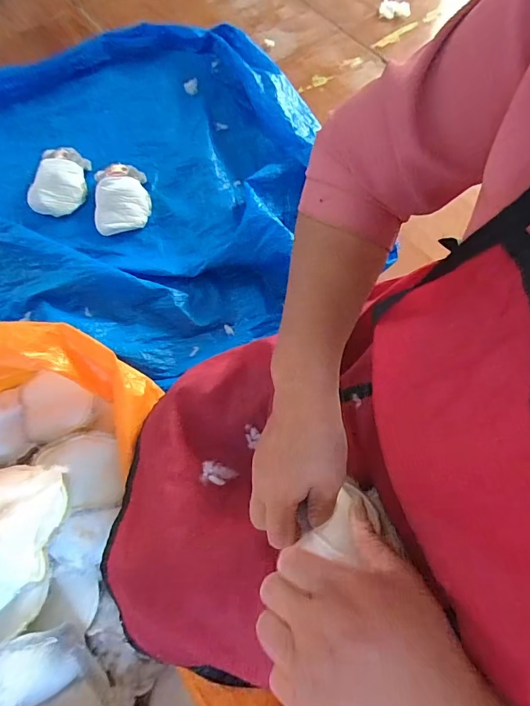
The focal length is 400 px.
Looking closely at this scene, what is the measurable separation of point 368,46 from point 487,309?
1.424 m

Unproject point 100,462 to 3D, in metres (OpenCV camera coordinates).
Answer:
(-0.224, 0.149, 0.551)

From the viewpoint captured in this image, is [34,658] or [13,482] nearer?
[34,658]

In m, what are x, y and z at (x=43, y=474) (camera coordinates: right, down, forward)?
(-0.284, 0.155, 0.518)

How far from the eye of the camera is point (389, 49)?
1256mm

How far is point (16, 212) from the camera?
95.0 cm

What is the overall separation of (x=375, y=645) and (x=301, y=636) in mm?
43

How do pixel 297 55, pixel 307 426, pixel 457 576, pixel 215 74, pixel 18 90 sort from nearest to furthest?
pixel 457 576 → pixel 307 426 → pixel 18 90 → pixel 215 74 → pixel 297 55

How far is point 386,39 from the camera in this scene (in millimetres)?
1265

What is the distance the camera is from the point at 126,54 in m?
1.021

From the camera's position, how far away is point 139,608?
390 mm

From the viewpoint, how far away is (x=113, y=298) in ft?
2.794

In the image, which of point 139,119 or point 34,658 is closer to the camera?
point 34,658

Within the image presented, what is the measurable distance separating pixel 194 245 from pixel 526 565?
2.861 ft

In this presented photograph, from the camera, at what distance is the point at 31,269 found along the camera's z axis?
2.907 feet

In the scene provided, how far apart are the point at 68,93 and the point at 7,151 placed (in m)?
0.210

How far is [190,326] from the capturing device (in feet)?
2.861

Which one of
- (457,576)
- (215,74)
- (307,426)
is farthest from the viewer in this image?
(215,74)

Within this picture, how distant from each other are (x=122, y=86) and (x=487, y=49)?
3.576ft

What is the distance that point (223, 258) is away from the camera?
2.859 feet

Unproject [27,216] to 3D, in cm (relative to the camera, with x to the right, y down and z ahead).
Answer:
(-55.6, -31.9, 94.5)

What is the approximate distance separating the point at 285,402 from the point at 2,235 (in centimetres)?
90.1

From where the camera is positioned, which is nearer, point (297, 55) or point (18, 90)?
point (18, 90)
